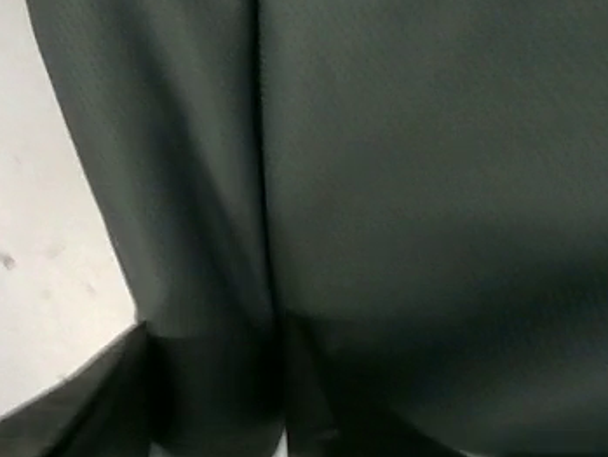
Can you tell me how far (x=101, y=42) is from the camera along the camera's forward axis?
12.8cm

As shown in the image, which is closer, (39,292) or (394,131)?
(394,131)

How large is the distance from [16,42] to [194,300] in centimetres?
8.0

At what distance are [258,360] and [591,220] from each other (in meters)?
0.072

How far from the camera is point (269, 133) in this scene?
0.445 ft

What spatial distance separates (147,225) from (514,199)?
70mm

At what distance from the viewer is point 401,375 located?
0.460ft

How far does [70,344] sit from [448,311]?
112mm

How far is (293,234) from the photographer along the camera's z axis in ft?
0.465

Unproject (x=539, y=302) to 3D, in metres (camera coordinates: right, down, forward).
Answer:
(0.041, 0.013, 0.124)

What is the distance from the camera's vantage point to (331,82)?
127 mm

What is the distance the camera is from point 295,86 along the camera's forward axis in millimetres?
130

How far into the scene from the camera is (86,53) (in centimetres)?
12.9

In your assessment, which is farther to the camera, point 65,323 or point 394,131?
point 65,323

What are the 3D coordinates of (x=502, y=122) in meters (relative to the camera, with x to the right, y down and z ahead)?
(0.033, -0.017, 0.117)

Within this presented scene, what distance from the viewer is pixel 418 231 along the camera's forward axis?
0.425 feet

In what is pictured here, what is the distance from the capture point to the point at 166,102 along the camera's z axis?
132 mm

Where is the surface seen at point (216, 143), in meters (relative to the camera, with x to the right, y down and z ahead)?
(-0.017, -0.016, 0.134)

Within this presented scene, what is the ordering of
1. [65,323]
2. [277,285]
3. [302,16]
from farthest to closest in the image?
[65,323] > [277,285] > [302,16]

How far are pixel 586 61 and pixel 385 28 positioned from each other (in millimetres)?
32

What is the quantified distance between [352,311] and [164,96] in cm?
5.7

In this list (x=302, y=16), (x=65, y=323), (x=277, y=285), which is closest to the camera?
(x=302, y=16)

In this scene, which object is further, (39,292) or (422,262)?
(39,292)
